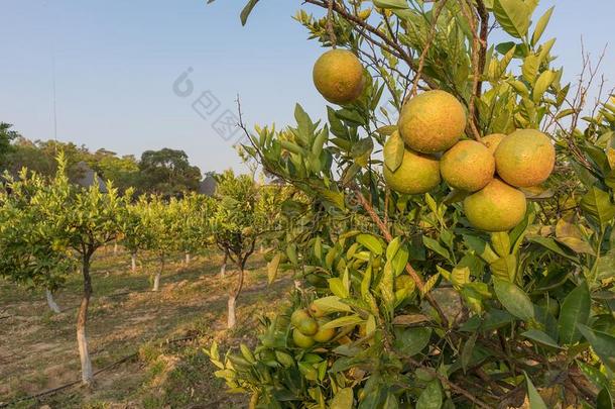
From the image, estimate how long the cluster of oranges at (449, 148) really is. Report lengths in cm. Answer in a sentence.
At full length, the cluster of oranges at (449, 148) measures close to 26.9 cm.

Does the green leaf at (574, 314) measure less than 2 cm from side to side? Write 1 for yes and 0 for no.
0

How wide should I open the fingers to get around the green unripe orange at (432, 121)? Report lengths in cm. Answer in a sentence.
A gripper closing on the green unripe orange at (432, 121) needs an opening of about 7.2 cm.

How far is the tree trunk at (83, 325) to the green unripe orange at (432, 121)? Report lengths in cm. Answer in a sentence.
The vector from the tree trunk at (83, 325) to the green unripe orange at (432, 121) has a length of 388.8 cm.

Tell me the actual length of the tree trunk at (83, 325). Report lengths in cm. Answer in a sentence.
Along its longest axis, the tree trunk at (83, 325) measures 92.8 cm.

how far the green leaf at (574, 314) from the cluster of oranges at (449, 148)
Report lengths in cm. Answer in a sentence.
The segment joining the green leaf at (574, 314) and the cluster of oranges at (449, 148) has a length of 23.8 cm.

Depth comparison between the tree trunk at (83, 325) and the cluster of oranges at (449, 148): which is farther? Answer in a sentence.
As for the tree trunk at (83, 325) and the cluster of oranges at (449, 148), the farther away is the tree trunk.

